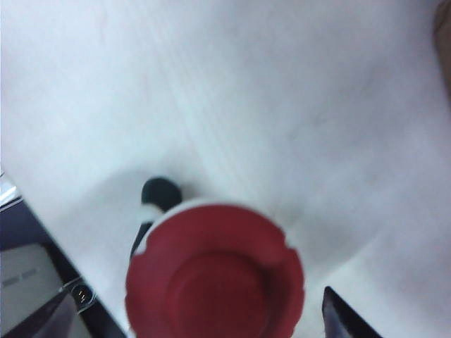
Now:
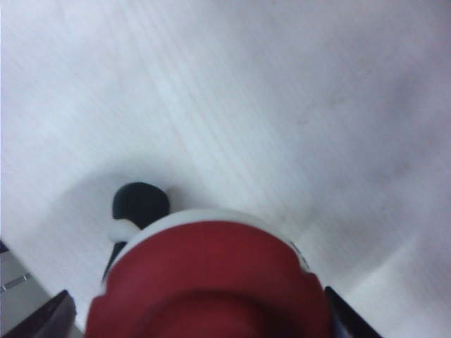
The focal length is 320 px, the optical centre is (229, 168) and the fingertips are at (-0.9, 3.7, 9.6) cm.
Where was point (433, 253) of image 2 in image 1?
[394, 250]
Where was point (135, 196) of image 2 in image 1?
[158, 186]
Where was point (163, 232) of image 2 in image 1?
[187, 210]
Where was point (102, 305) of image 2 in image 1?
[141, 261]
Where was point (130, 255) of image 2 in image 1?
[163, 225]
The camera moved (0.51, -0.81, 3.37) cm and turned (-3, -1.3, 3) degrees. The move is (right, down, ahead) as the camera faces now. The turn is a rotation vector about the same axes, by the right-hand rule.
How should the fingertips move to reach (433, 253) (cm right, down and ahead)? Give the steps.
In image 1: (394, 250)
Lens distortion: small
Without the rotation = (394, 250) rotated by (3, 1.3, -3) degrees = (405, 224)
Parallax in y = 224 - 253 = -29 px
Pixels from centre = 224 - 168 = 56 px
Depth = (focal length · move down - pixels from centre · move ahead) / parallax = (320 · (-0.81) - 56 · 3.37) / (-29) = (-259.2 - 188.72) / (-29) = -447.92 / (-29) = 15.4 cm
Right of the camera = (x - centre x) · depth / focal length = (433 - 229) · 15.4 / 320 = 9.8 cm
Down from the camera = (y - centre y) · depth / focal length = (253 - 168) · 15.4 / 320 = 4.1 cm
From the fingertips = (right, down, depth) - fingertips = (9.8, 4.1, 15.4) - (-0.9, 3.7, 9.6) = (10.7, 0.4, 5.8) cm
Would the fingertips close on that exact spot? no
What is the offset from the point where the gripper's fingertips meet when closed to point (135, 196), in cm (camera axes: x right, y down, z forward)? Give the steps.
In image 1: (158, 186)
Lens distortion: small
Without the rotation = (158, 186) rotated by (3, 1.3, -3) degrees = (166, 173)
Parallax in x = 166 - 135 = 31 px
Pixels from centre = 166 - 229 = -63 px
Depth = (focal length · move right - pixels from centre · move ahead) / parallax = (320 · 0.51 - (-63) · 3.37) / 31 = (163.2 - (-212.31)) / 31 = 375.51 / 31 = 12.1 cm
Right of the camera = (x - centre x) · depth / focal length = (135 - 229) · 12.1 / 320 = -3.6 cm
Down from the camera = (y - centre y) · depth / focal length = (196 - 168) · 12.1 / 320 = 1.1 cm
From the fingertips = (right, down, depth) - fingertips = (-3.6, 1.1, 12.1) - (-0.9, 3.7, 9.6) = (-2.7, -2.6, 2.5) cm
Would the fingertips close on that exact spot? no
